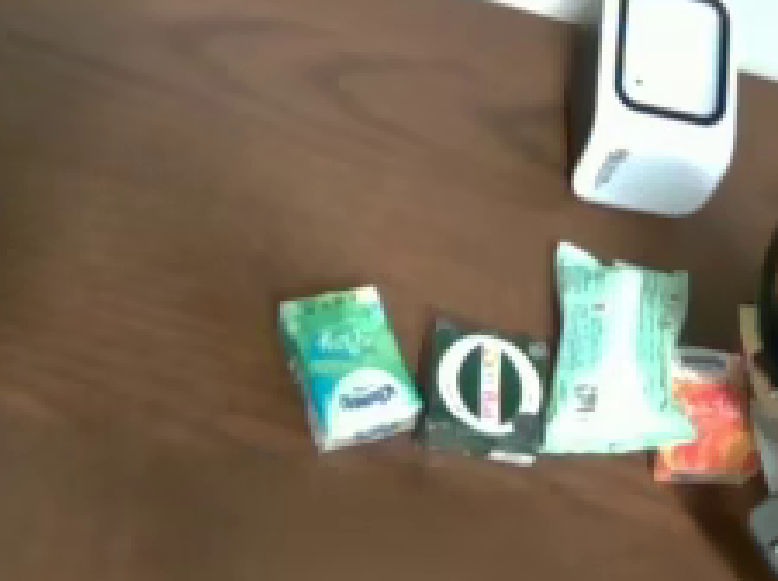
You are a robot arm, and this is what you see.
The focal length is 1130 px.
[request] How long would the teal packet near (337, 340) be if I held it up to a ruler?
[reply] 7.6 centimeters.
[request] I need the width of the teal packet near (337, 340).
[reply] 5.2 centimeters.
